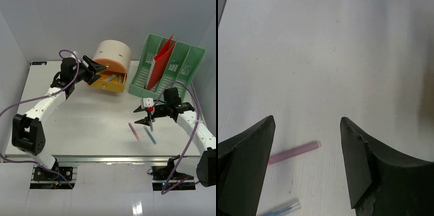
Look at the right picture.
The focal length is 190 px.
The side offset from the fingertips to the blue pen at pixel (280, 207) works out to 1.6 inches left.
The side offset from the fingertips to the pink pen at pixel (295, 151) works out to 0.9 inches left.
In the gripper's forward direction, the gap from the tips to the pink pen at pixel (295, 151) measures 1.6 inches.
